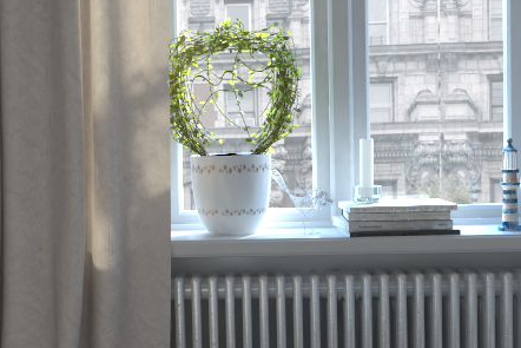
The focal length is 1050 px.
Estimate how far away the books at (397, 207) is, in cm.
270.7
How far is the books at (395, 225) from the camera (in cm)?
271.8
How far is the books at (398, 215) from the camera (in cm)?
270.9
